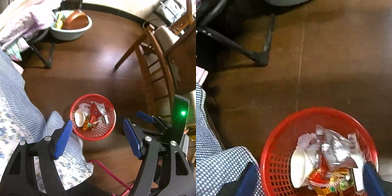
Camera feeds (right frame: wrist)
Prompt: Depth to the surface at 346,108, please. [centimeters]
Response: 50 cm

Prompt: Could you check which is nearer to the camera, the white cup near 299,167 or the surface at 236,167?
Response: the surface at 236,167

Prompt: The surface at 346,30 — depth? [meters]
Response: 0.59 m

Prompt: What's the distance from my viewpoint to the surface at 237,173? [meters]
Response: 0.32 m

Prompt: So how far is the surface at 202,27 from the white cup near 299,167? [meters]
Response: 0.44 m

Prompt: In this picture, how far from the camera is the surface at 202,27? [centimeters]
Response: 46 cm

